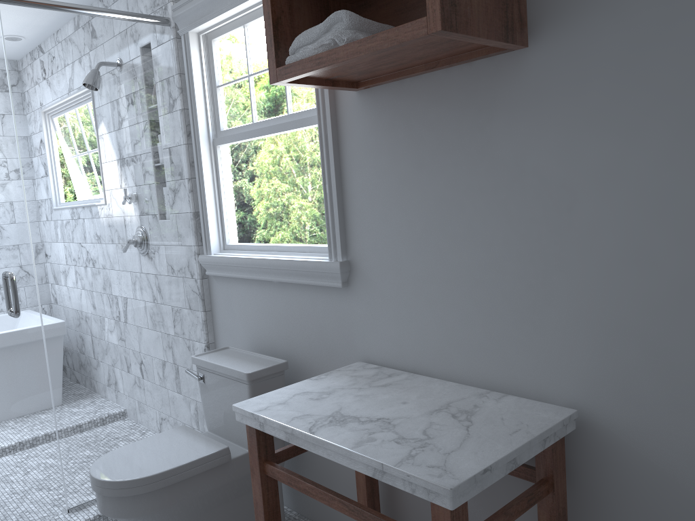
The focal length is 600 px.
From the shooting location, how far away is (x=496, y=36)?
4.77 feet

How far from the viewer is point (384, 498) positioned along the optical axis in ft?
7.21

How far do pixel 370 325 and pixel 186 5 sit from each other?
5.47ft

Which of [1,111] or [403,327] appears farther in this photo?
[1,111]

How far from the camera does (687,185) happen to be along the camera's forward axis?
52.0 inches

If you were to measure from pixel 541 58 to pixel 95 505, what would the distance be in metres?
2.49

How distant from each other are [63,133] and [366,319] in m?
5.71

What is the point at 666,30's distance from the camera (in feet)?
4.30

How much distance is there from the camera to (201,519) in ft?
7.43

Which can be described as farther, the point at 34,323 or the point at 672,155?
the point at 34,323

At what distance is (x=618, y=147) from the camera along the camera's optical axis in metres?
1.42

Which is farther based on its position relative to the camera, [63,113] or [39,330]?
[63,113]

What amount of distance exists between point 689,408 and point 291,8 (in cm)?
150

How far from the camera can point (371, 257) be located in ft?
6.83

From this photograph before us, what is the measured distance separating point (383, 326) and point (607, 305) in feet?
2.63

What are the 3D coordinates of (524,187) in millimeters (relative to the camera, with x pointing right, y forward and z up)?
(474, 1614, 196)

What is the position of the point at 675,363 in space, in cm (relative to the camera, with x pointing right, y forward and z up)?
(76, 139, -24)

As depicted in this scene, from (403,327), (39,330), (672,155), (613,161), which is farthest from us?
(39,330)

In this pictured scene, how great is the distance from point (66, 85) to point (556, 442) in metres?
6.54

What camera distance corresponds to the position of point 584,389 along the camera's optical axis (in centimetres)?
156

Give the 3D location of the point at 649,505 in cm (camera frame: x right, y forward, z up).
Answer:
(74, 148, -60)

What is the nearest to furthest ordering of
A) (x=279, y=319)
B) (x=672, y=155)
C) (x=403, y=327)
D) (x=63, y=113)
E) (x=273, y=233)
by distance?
1. (x=672, y=155)
2. (x=403, y=327)
3. (x=279, y=319)
4. (x=63, y=113)
5. (x=273, y=233)

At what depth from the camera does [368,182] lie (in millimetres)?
2042
